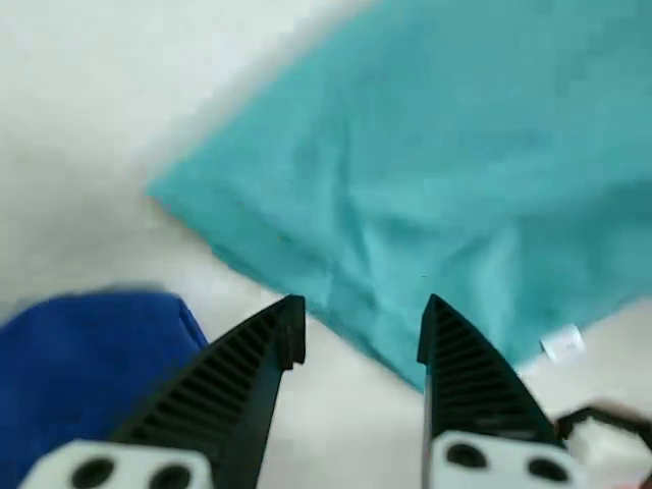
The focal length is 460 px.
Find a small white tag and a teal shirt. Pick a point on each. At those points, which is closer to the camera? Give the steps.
Small white tag: at (562, 345), depth ≈ 19.6 cm
Teal shirt: at (458, 183), depth ≈ 14.1 cm
Comparison: 14.1 < 19.6
Closer: teal shirt
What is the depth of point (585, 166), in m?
0.147
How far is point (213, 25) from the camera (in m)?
0.107
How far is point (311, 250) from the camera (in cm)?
14.9
